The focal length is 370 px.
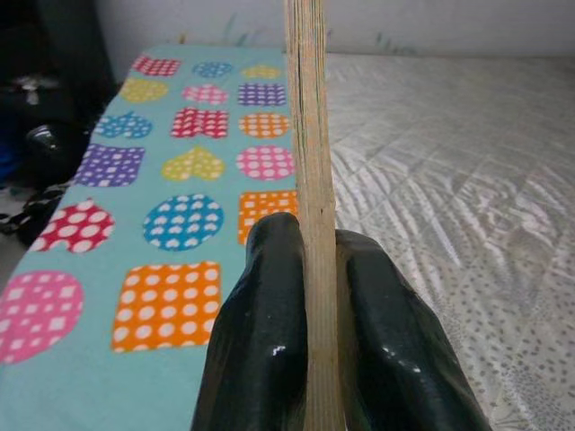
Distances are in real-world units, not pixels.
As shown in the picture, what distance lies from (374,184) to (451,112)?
0.44 m

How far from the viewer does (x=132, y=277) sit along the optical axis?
51.2 cm

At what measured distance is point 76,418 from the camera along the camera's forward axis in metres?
0.38

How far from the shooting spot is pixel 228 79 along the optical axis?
3.412ft

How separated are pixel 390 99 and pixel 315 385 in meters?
1.06

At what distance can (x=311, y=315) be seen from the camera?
0.08 metres

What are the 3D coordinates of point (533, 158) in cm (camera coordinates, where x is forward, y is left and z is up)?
(82.6, -54.7, 12.8)

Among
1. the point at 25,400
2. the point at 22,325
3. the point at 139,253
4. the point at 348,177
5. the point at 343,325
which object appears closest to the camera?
the point at 343,325

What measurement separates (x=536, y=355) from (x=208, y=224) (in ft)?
1.61

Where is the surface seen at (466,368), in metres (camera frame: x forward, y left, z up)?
(0.435, -0.208, -0.184)

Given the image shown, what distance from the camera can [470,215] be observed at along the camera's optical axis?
25.77 inches

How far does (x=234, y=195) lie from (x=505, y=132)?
70.9cm

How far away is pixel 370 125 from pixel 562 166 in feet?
1.41

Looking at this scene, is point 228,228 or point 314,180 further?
point 228,228

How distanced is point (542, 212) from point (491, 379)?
39.1cm

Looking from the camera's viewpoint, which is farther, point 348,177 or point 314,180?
point 348,177

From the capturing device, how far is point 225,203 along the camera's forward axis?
2.104 ft

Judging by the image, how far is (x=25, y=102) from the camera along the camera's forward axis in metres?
0.98

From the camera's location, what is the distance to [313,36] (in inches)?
3.68

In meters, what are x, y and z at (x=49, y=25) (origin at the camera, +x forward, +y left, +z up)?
(0.889, 0.589, 0.461)

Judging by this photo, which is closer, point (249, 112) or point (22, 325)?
point (22, 325)

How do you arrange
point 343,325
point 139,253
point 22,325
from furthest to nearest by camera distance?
point 139,253, point 22,325, point 343,325

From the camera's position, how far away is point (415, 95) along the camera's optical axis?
1.06m
